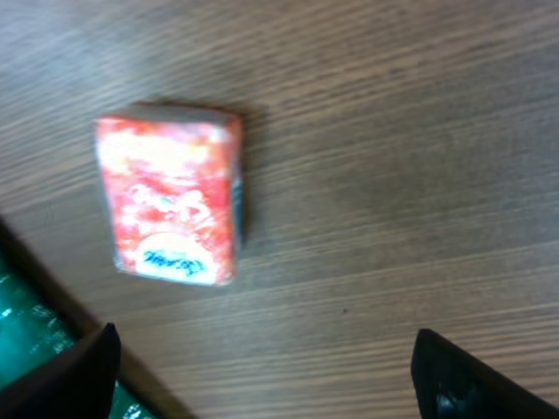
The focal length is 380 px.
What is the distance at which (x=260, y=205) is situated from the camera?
7.03 inches

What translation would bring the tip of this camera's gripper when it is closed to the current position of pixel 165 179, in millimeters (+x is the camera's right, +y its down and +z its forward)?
(-42, -46, 54)

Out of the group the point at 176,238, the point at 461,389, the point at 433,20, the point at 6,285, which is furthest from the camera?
the point at 6,285

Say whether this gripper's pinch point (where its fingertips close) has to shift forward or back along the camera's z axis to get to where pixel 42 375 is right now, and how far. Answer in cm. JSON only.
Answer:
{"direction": "back", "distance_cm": 2.9}

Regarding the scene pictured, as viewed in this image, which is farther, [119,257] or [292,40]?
[119,257]

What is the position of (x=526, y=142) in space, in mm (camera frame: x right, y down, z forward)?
(99, -27, 154)

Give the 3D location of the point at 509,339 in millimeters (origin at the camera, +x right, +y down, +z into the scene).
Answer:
(118, 67, 198)

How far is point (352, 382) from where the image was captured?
224 millimetres

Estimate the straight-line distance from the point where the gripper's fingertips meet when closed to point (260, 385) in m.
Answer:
0.158

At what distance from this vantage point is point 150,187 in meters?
0.152

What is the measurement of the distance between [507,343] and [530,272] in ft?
0.147

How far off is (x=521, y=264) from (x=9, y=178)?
0.254 metres

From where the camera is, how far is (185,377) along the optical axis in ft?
0.782

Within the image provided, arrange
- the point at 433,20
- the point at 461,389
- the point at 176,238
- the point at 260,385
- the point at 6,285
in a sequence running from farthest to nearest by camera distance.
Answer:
the point at 260,385
the point at 6,285
the point at 176,238
the point at 433,20
the point at 461,389

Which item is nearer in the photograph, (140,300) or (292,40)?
(292,40)

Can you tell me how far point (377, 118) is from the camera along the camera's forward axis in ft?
0.510

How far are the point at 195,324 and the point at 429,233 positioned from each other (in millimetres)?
136

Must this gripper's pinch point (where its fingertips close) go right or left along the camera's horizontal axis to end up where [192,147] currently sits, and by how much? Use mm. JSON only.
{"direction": "left", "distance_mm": 29}

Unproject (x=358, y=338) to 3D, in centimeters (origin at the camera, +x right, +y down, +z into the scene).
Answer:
(4.3, 7.0, 20.8)

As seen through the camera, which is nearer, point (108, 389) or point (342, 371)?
point (108, 389)

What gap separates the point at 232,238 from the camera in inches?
6.42

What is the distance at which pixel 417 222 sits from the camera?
17.4 centimetres

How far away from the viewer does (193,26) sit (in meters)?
0.147

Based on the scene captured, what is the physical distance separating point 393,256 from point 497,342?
0.077 meters

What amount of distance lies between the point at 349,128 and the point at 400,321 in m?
0.107

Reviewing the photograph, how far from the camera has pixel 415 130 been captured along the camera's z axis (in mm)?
156

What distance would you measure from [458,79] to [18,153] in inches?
7.94
